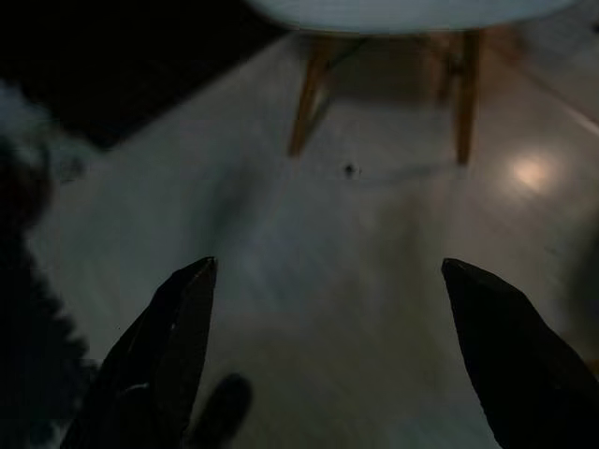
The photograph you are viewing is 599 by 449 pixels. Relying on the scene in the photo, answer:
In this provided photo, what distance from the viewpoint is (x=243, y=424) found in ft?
2.28

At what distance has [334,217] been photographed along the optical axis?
2.703 feet

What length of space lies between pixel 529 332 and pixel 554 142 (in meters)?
0.94

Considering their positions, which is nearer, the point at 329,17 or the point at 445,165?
the point at 329,17

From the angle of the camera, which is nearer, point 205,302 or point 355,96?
point 205,302

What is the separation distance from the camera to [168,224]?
2.747 feet

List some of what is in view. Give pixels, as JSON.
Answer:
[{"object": "chair seat", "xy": [402, 12]}]

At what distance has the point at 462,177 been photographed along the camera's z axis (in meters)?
0.82

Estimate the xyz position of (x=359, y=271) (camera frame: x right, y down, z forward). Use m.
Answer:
(0.129, 0.114, 0.789)

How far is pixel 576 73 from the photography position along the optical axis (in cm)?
87.3

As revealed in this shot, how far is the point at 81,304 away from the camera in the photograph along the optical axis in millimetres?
802

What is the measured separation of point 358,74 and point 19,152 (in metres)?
0.80

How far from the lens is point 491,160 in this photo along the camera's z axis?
82.7cm

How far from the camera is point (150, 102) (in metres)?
0.86

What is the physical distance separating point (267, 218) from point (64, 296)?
46.7 cm

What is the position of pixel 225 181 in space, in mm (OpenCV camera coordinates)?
(-165, -82, 857)

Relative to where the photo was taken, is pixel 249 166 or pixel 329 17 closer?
pixel 329 17

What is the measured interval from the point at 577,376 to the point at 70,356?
0.91 m
